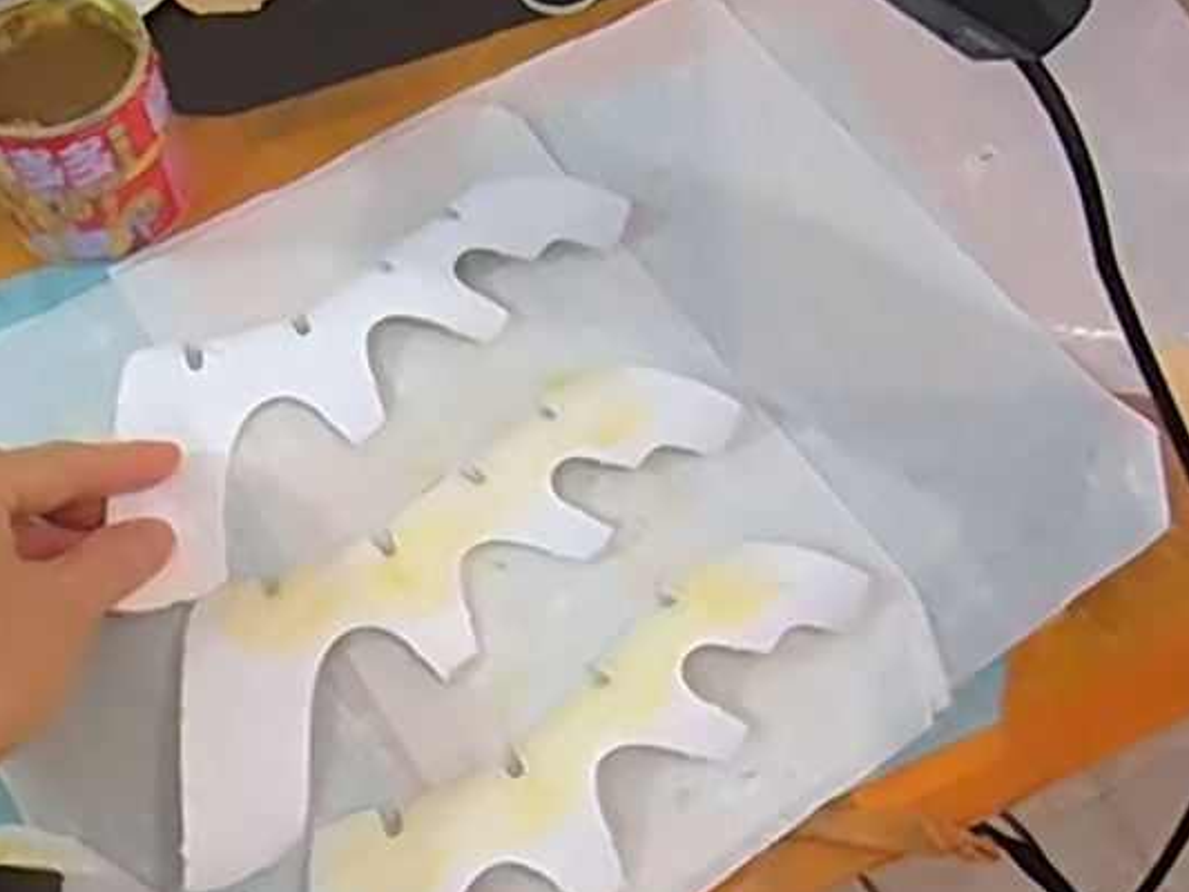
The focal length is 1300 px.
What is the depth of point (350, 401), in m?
0.43
